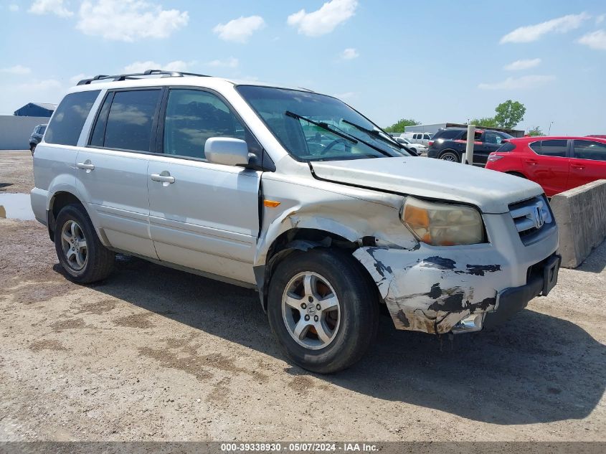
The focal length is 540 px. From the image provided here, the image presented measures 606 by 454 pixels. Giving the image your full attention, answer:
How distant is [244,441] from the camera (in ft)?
9.04

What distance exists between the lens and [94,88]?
207 inches

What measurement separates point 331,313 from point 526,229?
1.34 m

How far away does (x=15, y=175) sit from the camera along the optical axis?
17.3m

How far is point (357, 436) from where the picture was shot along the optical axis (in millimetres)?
2809

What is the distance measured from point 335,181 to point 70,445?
2.09 metres

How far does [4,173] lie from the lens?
17906 millimetres

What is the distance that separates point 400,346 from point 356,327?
3.01 ft

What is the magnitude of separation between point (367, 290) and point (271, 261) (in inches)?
29.0

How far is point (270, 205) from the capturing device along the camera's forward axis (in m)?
3.61

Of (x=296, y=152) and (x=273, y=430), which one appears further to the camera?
(x=296, y=152)

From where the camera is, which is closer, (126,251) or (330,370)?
(330,370)

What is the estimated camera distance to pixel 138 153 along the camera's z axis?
4535mm

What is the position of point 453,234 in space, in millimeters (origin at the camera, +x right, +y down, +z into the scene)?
(868, 41, 3084)

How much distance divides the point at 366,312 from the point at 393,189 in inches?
29.8

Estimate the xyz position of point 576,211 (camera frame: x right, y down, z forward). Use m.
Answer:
(3.26, -0.18, 6.38)

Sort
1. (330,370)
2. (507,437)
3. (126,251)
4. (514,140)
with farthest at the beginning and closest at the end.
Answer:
(514,140)
(126,251)
(330,370)
(507,437)

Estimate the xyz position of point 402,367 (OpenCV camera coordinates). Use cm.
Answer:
(68, 96, 365)

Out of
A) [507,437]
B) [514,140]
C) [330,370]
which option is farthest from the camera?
[514,140]

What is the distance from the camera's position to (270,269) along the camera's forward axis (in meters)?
3.69

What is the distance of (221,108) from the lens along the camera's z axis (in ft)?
13.4

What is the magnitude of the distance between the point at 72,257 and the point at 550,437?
177 inches

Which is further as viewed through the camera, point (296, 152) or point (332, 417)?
point (296, 152)
